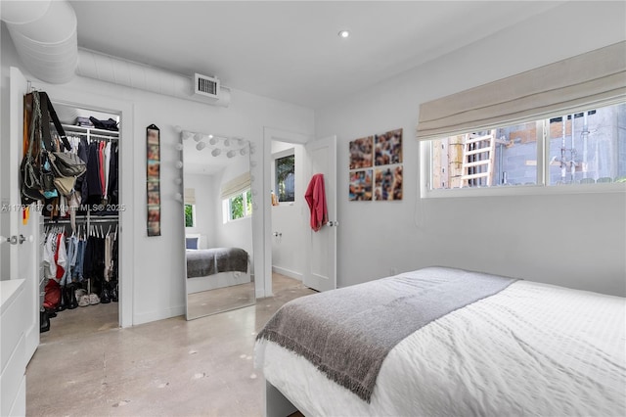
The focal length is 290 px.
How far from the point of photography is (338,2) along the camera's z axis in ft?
6.68

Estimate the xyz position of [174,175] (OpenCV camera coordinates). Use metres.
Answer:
(-1.47, -0.35, 3.08)

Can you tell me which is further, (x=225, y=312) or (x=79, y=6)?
(x=225, y=312)

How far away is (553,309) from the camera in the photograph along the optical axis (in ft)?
4.48

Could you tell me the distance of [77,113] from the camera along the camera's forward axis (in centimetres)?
354

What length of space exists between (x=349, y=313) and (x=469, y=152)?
7.08ft

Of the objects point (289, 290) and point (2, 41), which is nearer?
point (2, 41)

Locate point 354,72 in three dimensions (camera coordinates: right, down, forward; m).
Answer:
(0.44, -1.44, 3.09)

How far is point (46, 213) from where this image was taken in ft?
10.1

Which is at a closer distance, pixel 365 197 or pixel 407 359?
pixel 407 359

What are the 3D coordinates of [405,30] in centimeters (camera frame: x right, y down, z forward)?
(75, -144, 236)

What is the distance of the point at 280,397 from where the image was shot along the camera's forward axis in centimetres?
154

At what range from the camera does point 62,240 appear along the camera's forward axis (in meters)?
3.21

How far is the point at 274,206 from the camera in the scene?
17.1ft

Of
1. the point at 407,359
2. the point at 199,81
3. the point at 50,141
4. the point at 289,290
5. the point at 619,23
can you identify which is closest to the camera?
the point at 407,359

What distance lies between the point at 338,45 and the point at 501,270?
2.35 m

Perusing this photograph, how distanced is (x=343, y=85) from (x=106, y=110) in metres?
2.46

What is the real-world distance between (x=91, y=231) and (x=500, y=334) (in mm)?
4209

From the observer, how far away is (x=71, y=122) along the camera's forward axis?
138 inches

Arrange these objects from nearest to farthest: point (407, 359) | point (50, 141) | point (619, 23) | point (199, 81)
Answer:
1. point (407, 359)
2. point (619, 23)
3. point (50, 141)
4. point (199, 81)

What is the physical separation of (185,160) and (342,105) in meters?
2.05

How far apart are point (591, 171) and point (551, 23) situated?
3.60 feet

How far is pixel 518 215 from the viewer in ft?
7.38
